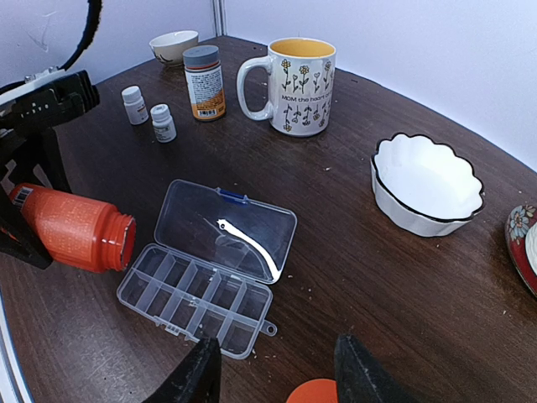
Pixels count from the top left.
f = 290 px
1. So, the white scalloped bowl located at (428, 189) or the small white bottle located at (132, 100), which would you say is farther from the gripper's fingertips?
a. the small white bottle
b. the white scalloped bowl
a
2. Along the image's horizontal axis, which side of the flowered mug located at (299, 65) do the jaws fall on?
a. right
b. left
b
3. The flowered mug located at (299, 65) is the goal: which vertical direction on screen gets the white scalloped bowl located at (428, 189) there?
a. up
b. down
a
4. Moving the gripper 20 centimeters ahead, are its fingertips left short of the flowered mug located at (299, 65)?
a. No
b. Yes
b
